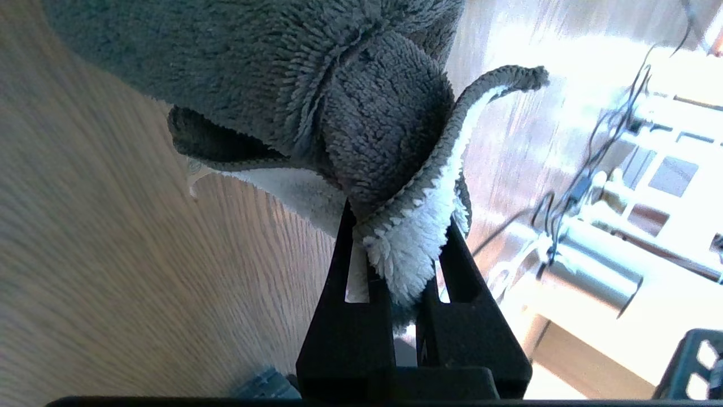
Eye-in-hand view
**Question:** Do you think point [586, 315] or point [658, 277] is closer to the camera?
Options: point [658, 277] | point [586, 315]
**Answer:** point [658, 277]

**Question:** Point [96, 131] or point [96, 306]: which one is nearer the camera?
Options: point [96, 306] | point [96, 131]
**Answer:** point [96, 131]

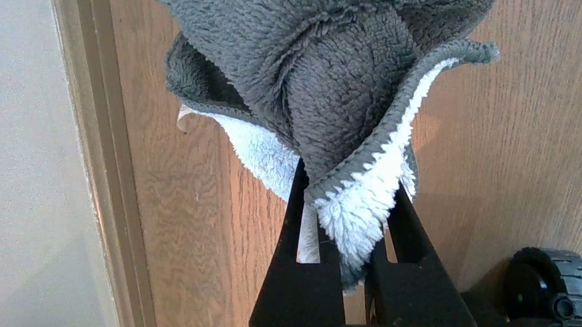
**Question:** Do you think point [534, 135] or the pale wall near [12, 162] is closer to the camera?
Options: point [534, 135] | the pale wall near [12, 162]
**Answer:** the pale wall near [12, 162]

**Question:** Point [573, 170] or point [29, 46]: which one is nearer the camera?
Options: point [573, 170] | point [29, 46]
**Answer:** point [29, 46]

